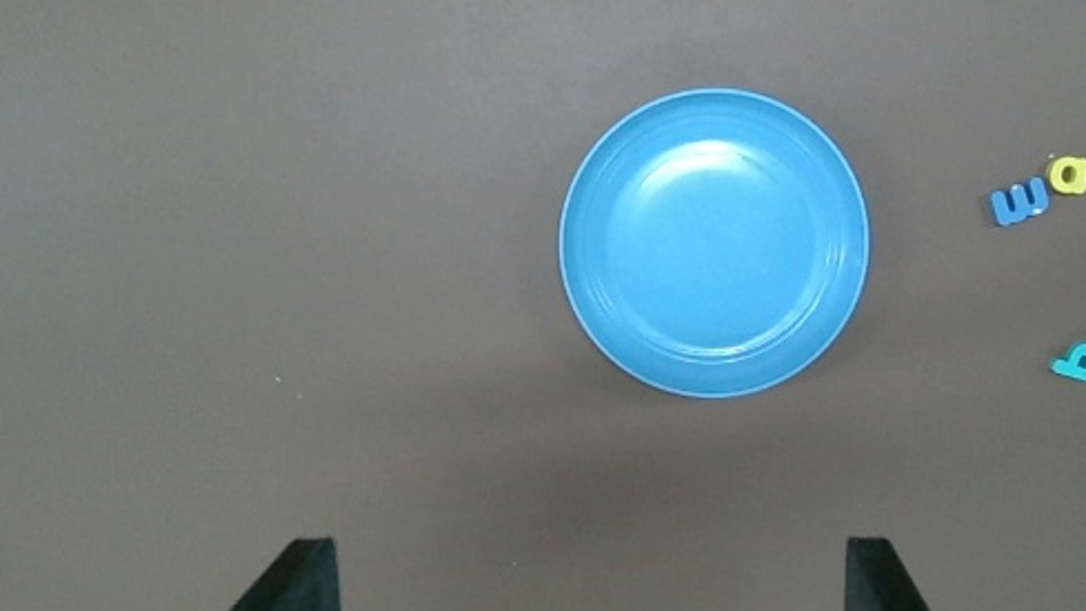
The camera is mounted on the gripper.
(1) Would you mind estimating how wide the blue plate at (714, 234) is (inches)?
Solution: 7.7 inches
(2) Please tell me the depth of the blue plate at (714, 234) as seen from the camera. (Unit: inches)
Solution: 22.2 inches
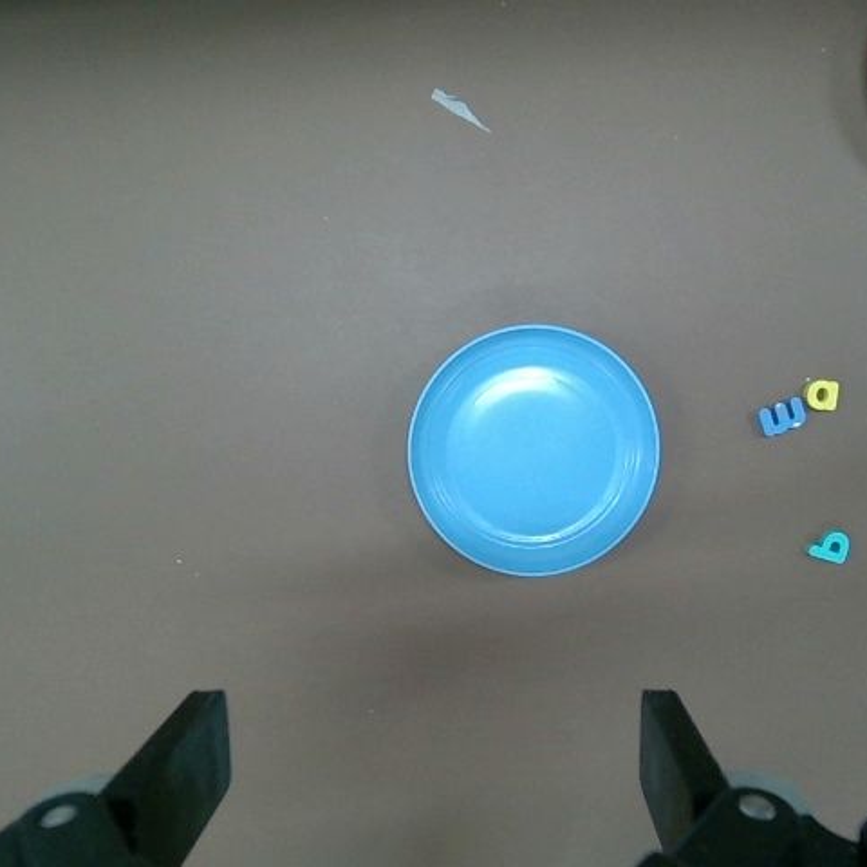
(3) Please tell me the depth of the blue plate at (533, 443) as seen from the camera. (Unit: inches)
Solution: 22.2 inches
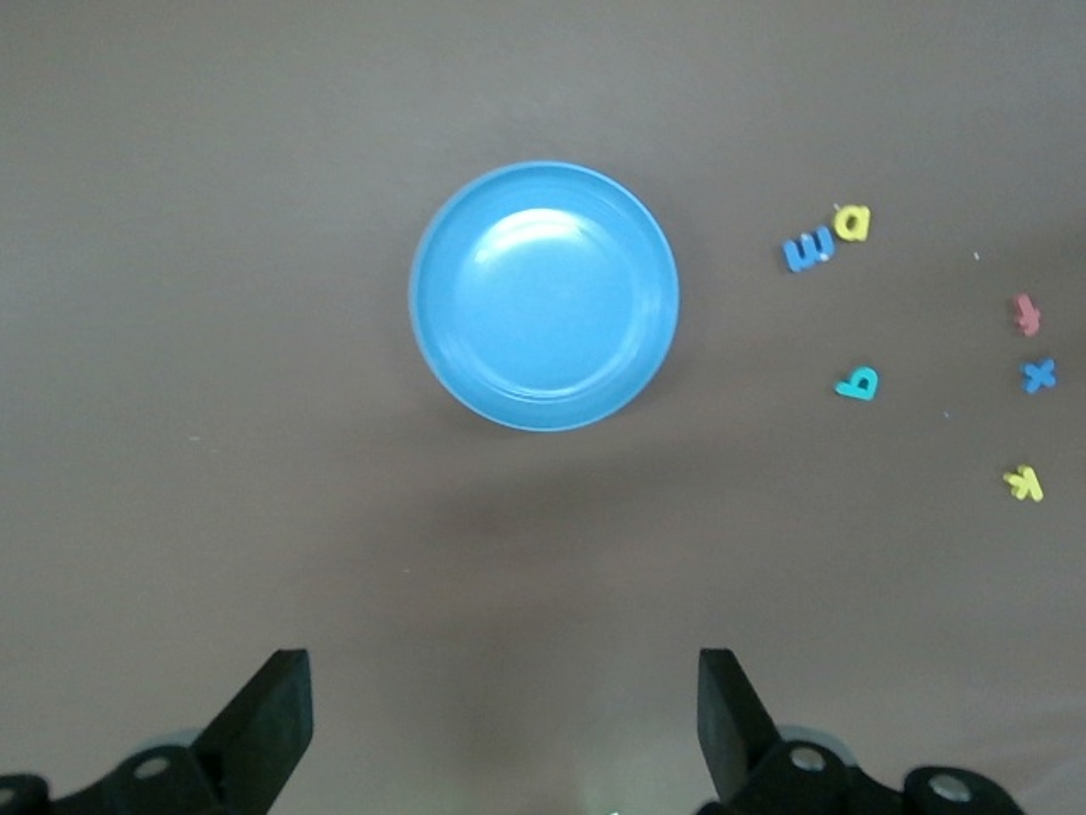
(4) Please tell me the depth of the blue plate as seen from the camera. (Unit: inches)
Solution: 19.7 inches
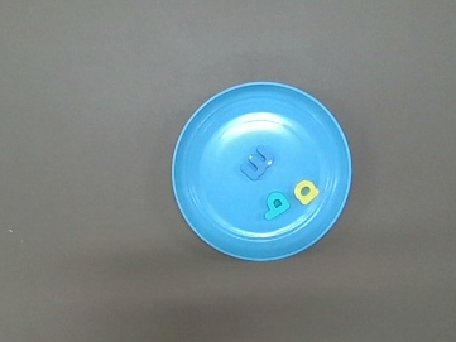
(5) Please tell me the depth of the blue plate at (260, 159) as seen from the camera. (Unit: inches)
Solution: 21.8 inches
